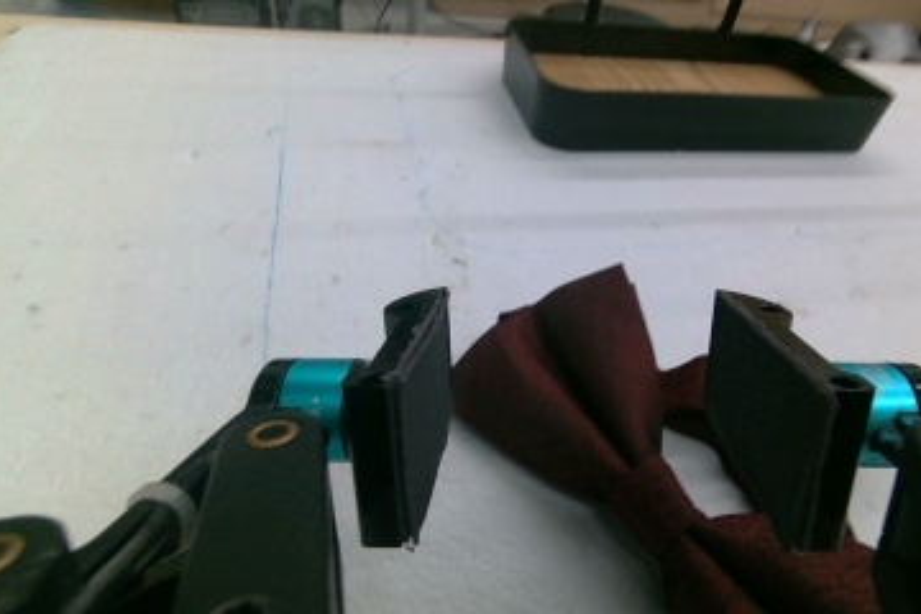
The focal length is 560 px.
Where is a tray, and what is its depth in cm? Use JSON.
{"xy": [645, 70], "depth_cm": 32.9}
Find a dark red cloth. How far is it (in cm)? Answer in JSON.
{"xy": [566, 395], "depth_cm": 13.4}
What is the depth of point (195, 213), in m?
0.194
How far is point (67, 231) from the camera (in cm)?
17.9
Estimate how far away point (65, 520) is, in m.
0.111
